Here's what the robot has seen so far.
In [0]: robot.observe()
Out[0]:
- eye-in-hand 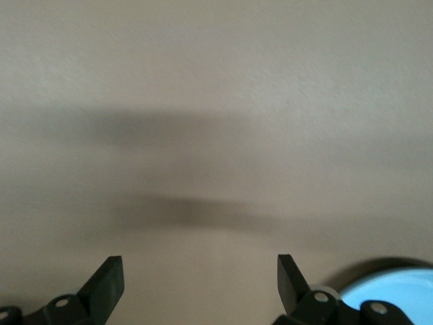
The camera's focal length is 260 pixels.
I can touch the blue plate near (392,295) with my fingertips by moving 19 cm to the right, 8 cm down and 9 cm forward.
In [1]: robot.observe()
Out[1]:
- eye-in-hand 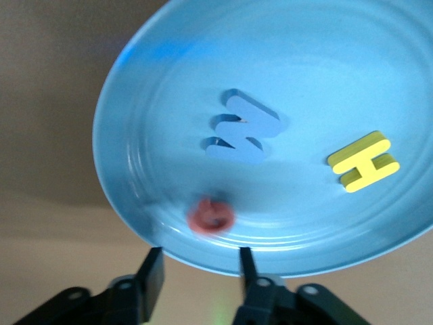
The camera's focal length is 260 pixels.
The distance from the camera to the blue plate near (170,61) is 11 cm.
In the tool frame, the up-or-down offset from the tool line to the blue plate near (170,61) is 11 cm up.
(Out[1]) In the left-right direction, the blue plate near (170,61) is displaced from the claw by 1 cm to the left.
